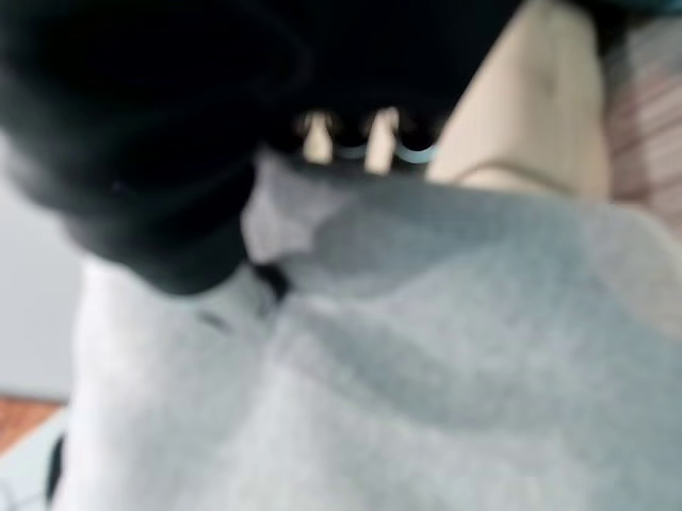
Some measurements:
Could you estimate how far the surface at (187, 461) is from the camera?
0.104 m
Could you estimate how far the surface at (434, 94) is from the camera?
0.075 m
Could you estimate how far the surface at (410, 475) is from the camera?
0.098 m
